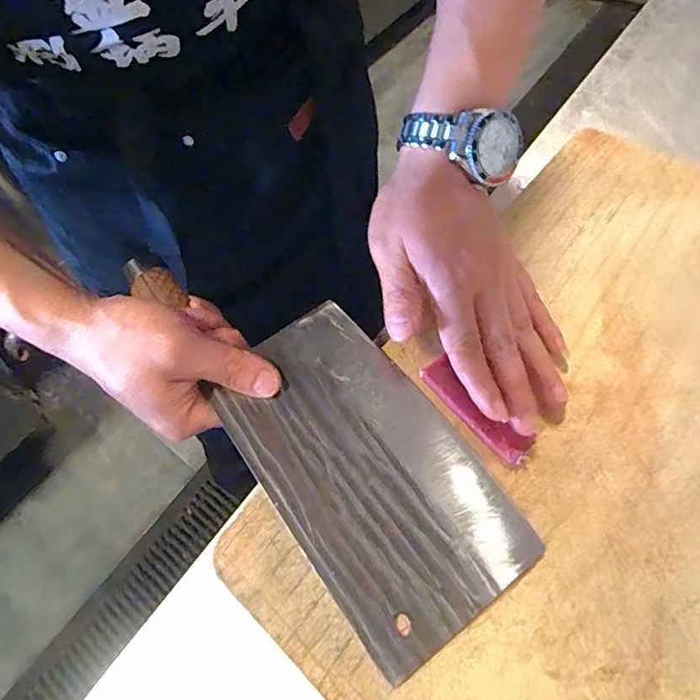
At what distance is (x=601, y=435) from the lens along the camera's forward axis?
0.929 ft

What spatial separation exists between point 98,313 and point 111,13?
0.152m

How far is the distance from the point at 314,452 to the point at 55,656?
1.109 m

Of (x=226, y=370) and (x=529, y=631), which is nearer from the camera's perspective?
(x=529, y=631)

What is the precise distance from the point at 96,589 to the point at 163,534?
16.9 cm

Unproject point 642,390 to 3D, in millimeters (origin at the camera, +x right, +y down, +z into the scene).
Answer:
(168, 23, 291)

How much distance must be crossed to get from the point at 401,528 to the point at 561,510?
8.5 centimetres

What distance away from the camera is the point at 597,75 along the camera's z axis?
17.96 inches

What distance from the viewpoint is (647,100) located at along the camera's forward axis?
1.435 ft

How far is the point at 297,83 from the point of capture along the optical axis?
16.20 inches

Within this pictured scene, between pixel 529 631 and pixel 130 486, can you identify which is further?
pixel 130 486

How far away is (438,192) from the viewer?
0.289 m

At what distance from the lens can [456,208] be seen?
0.291 m

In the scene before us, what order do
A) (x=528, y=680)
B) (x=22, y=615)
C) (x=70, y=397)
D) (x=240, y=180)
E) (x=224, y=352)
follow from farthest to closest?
(x=70, y=397)
(x=22, y=615)
(x=240, y=180)
(x=224, y=352)
(x=528, y=680)

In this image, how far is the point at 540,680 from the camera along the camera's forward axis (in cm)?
23.3

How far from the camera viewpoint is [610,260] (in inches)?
13.01

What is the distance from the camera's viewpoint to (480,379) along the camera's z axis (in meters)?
0.274

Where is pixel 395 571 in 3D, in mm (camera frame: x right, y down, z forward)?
(22, 106, 250)

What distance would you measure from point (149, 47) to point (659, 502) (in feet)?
1.238

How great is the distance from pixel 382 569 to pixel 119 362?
0.172m

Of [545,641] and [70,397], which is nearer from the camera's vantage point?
[545,641]

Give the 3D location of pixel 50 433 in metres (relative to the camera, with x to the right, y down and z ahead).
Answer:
(-0.732, 0.201, 1.249)

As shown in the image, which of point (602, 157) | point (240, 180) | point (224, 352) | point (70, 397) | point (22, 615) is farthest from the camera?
point (70, 397)
